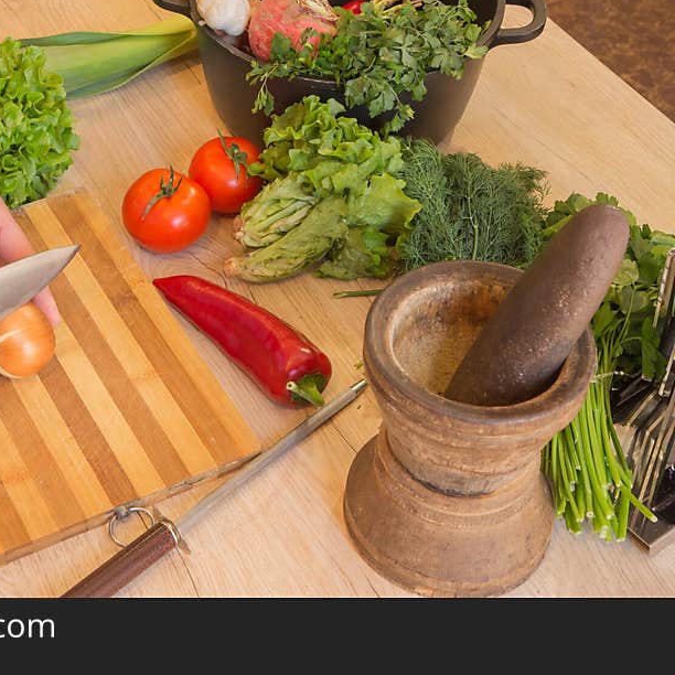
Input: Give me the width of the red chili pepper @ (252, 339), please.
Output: Roughly 0.05 meters.
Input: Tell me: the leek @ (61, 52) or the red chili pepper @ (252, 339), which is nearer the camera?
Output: The nearer one is the red chili pepper.
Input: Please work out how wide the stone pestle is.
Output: I'd put it at 0.05 meters.
